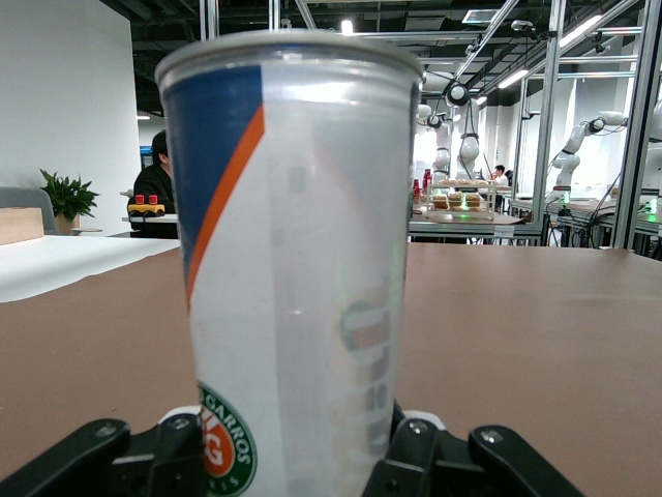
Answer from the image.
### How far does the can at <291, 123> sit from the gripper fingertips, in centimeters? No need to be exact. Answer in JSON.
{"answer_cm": 12}

